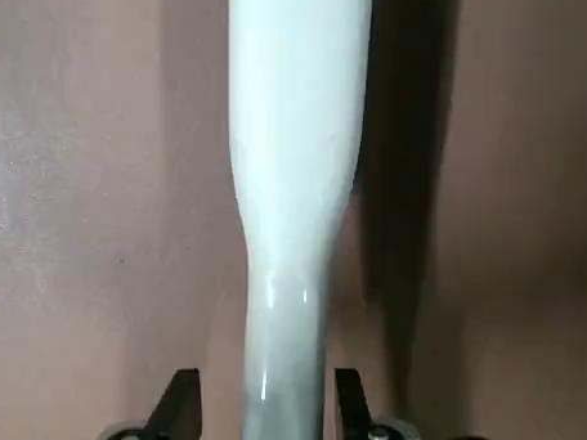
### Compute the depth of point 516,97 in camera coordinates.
roughly 182 millimeters

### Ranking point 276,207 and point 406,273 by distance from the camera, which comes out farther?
point 406,273

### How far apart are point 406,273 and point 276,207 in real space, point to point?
roughly 81 millimeters

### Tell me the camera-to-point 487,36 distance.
roughly 179 millimeters

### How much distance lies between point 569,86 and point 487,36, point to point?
roughly 36 millimeters

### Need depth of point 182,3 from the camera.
roughly 183 millimeters

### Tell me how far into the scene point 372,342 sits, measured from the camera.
roughly 201 millimeters

